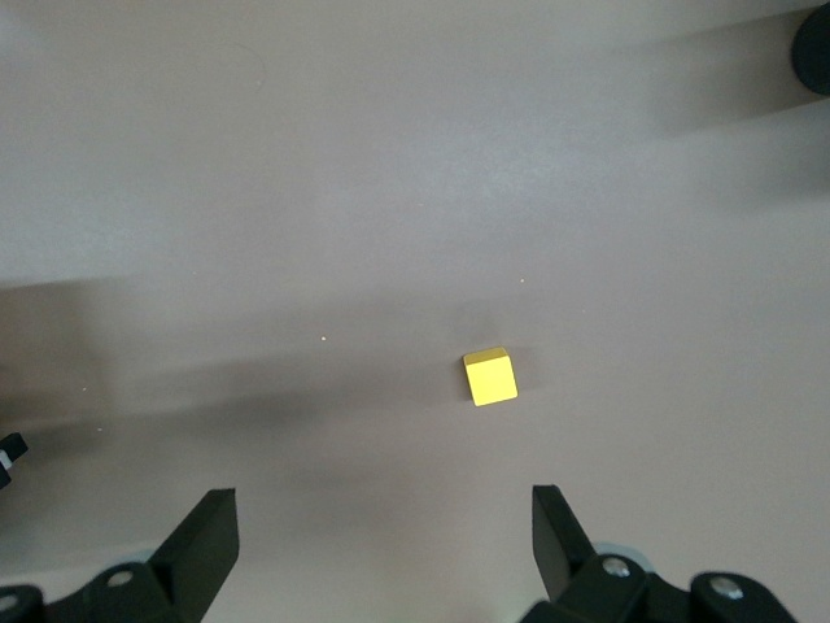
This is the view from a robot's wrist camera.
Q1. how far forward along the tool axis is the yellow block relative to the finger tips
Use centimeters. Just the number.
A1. 38.9

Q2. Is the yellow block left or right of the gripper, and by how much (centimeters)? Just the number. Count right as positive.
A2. 9.2

